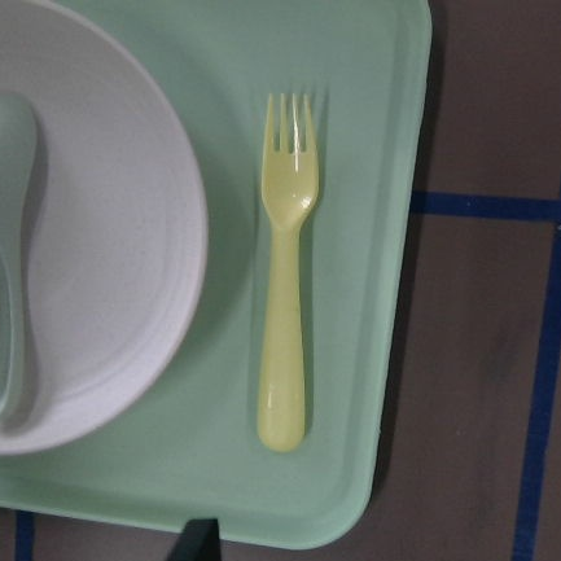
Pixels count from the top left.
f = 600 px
Query: How far is the fingertip position from the fork seen at column 290, row 152 in cm? Digits only.
Result: 17.1
Query: Tell me whether the round off-white plate seen at column 114, row 217 is left or right of the end effector.
Result: left
Query: fingertips to the round off-white plate seen at column 114, row 217, forward component along the gripper's pointing direction only in cm? Digits only.
Result: 12.1
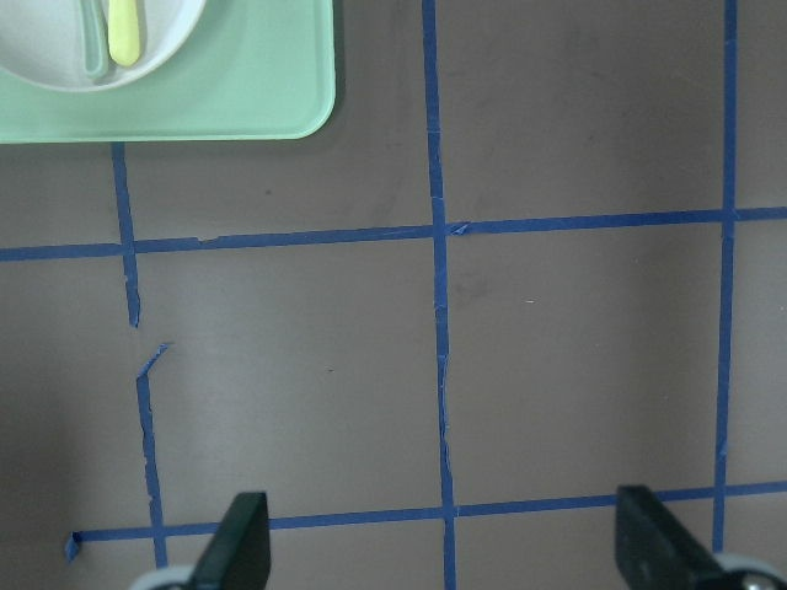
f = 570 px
Query: How far is the fingertip position from the round off-white plate seen at column 42, row 52 in cm? Digits only.
Result: 44.7
